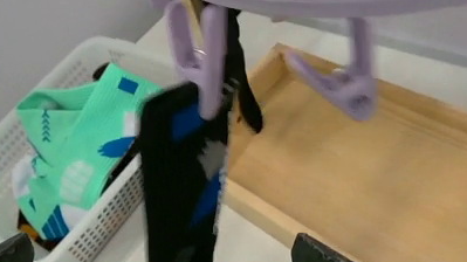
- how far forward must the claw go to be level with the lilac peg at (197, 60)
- 12 cm
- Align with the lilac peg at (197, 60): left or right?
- Right
